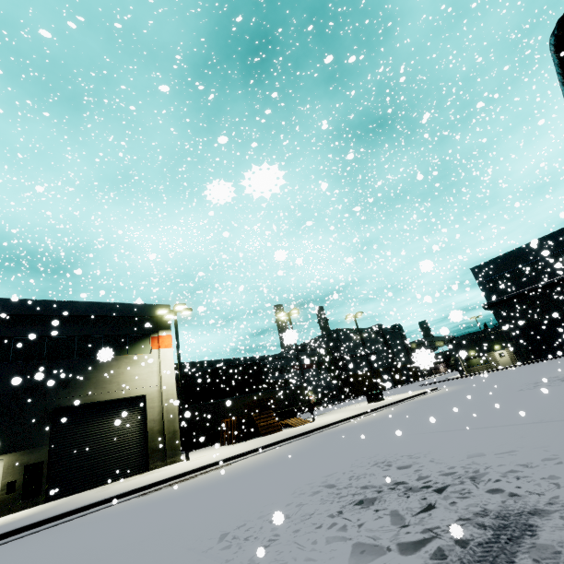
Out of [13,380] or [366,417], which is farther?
[366,417]

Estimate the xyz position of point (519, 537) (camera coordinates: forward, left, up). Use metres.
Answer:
(3.53, -2.84, -3.07)

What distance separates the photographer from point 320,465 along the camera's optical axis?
9689mm

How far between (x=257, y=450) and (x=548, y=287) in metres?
44.0

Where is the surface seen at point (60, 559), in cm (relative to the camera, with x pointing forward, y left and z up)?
(659, 500, -627)

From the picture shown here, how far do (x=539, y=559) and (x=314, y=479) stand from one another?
19.7 feet

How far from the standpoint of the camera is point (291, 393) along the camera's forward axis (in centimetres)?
3541

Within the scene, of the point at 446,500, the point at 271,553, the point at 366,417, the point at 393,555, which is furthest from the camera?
the point at 366,417

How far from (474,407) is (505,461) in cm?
941

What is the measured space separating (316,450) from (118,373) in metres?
13.9

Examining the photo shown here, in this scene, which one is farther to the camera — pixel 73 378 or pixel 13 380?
pixel 73 378

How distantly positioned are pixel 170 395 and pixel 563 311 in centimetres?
4782

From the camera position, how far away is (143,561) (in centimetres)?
540

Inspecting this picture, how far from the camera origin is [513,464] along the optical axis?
588 cm

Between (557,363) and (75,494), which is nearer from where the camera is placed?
(75,494)

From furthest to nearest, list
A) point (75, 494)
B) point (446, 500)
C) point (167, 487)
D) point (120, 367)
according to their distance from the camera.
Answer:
point (120, 367)
point (75, 494)
point (167, 487)
point (446, 500)

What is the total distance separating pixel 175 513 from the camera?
26.5ft

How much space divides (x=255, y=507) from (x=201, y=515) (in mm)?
1520

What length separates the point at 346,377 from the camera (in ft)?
220

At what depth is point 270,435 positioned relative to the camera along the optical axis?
21835mm

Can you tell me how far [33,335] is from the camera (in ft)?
23.8

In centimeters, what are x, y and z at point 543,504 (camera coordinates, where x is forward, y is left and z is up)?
(415, -367, -314)

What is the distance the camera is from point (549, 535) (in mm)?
3416
